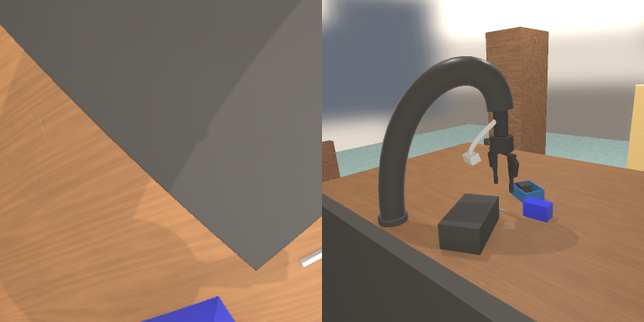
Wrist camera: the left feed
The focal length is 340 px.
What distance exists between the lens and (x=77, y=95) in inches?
5.27

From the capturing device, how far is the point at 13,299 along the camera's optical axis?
0.934 feet

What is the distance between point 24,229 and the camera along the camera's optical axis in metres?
0.255

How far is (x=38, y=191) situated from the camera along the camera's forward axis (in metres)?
0.241

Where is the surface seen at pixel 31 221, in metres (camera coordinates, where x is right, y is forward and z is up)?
(-0.102, 0.251, -0.043)

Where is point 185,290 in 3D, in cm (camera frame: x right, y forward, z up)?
(1.4, 22.9, -9.1)

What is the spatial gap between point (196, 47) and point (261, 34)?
0.023 meters

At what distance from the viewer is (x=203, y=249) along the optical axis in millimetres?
217

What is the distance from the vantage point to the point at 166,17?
4.61 inches

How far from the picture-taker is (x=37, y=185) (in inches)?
9.45

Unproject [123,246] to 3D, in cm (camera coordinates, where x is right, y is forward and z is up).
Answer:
(-2.7, 23.3, -5.8)

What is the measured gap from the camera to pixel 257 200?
124 millimetres

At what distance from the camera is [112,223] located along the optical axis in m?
0.230
